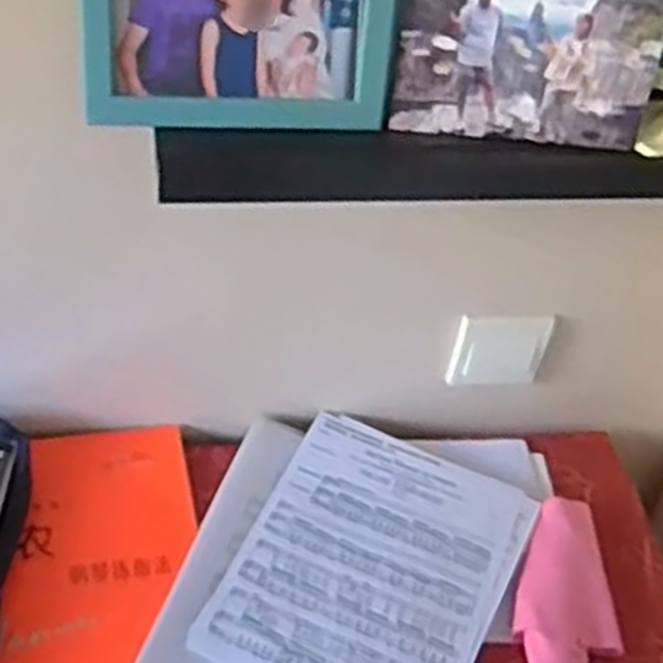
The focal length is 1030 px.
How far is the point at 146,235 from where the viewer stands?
38.31 inches

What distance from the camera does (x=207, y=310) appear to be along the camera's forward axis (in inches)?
39.30

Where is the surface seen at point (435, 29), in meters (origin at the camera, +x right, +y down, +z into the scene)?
(0.070, -0.206, 0.716)

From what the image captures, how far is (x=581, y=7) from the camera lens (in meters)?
0.712

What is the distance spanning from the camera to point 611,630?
0.873m

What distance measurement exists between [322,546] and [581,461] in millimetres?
296

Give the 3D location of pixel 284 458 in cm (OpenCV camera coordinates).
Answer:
(-4.4, 11.8, 95.4)

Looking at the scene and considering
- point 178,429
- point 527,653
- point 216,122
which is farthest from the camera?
point 178,429

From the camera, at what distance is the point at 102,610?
32.96 inches

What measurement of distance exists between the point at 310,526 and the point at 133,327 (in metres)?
0.266

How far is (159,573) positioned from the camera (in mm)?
868

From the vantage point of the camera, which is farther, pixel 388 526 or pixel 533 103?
pixel 388 526

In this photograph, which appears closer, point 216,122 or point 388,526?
point 216,122

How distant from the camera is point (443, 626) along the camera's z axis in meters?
0.851

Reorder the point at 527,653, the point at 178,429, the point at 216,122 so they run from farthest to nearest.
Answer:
the point at 178,429 > the point at 527,653 > the point at 216,122

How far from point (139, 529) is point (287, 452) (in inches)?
6.12

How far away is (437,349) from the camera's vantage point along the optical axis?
1.016 metres

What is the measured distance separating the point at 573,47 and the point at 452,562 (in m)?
0.439

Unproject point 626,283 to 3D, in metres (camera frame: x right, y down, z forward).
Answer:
(0.286, -0.047, 1.028)

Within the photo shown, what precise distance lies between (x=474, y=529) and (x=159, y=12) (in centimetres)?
52.1

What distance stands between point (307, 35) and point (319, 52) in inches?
0.57

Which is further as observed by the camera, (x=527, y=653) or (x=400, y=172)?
(x=527, y=653)

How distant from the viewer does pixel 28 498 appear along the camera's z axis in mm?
885
